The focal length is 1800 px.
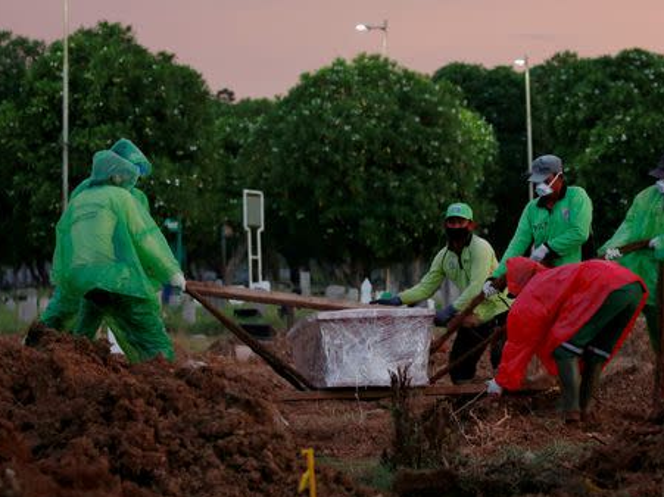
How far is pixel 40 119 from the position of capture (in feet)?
160

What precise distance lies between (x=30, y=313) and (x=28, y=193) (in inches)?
641

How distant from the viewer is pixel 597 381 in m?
12.5

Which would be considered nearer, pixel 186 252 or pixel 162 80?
pixel 162 80

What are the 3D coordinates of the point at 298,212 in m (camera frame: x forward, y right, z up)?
(53.80, -1.01, 1.08)

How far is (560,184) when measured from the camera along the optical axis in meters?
13.4

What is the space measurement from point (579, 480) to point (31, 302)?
25.0 metres

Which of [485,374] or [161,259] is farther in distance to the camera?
[485,374]

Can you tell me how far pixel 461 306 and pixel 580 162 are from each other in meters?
43.6

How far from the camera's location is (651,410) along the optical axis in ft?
39.0

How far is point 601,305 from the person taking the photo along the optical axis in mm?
11771

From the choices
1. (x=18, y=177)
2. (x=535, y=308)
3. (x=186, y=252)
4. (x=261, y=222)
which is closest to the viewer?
(x=535, y=308)

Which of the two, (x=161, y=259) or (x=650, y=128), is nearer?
(x=161, y=259)

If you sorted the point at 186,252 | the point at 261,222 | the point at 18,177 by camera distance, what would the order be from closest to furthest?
the point at 261,222
the point at 18,177
the point at 186,252

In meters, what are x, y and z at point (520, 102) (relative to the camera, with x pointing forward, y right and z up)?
(72.55, 7.63, 5.93)

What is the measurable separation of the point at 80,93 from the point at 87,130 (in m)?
1.60

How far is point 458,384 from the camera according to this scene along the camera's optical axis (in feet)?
40.5

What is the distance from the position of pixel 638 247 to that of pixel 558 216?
67 cm

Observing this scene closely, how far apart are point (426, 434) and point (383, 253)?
141ft

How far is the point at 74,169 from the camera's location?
47.8 m

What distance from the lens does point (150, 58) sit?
50.1m

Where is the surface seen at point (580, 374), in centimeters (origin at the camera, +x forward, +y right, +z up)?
(1274, 176, -89)

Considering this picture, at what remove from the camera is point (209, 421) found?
9517mm
